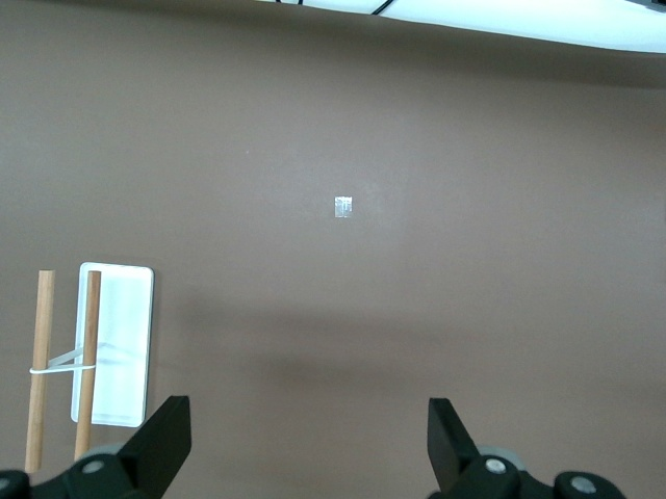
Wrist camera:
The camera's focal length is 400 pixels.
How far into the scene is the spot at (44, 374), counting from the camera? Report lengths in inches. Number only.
18.7
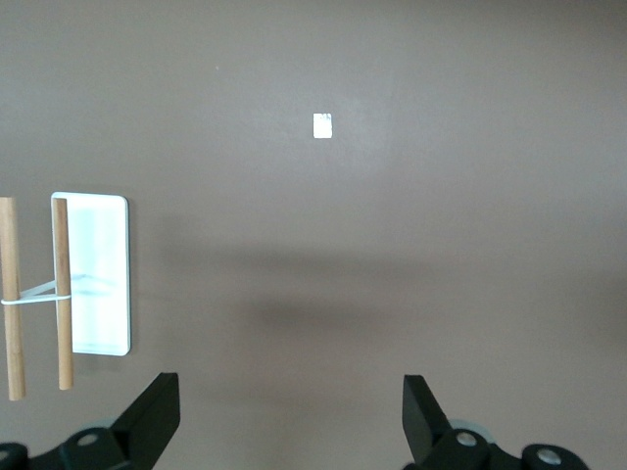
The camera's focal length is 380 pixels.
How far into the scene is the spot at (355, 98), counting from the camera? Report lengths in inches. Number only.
20.4
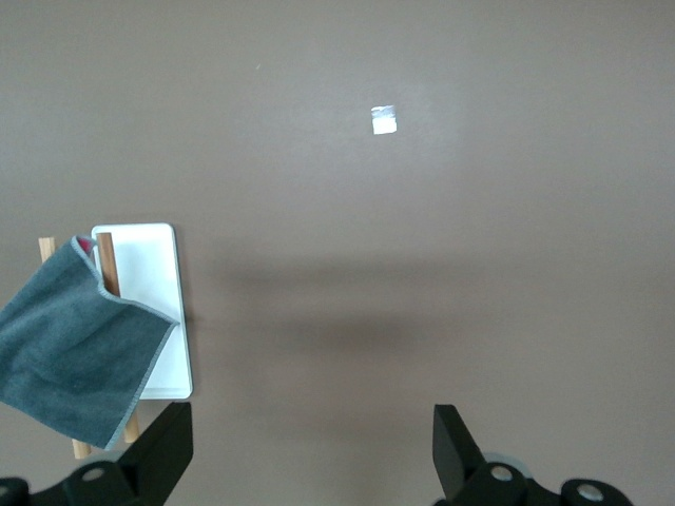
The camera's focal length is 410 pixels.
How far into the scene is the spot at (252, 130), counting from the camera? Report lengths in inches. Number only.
19.8
